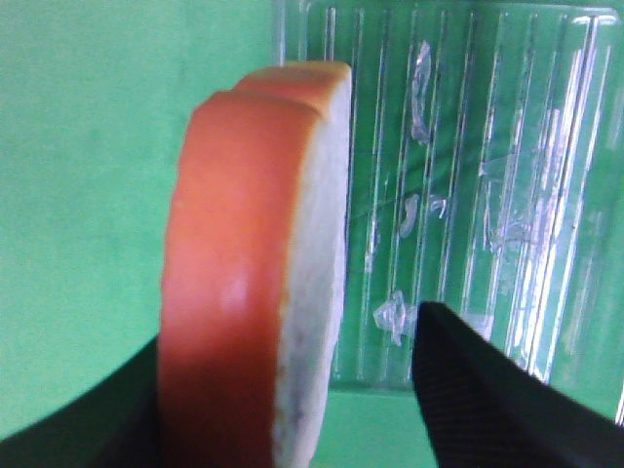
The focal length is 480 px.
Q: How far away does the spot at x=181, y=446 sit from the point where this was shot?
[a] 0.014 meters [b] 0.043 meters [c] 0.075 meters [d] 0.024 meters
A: c
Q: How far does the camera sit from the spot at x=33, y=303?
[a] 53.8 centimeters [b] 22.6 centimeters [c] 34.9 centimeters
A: b
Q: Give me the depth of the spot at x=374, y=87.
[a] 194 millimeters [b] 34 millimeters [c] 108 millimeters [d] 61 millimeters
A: a
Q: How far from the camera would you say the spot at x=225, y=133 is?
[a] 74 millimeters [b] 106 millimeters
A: a
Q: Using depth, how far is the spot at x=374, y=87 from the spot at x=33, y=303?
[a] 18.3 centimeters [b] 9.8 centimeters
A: a
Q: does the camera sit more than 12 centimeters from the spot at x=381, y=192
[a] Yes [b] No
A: a
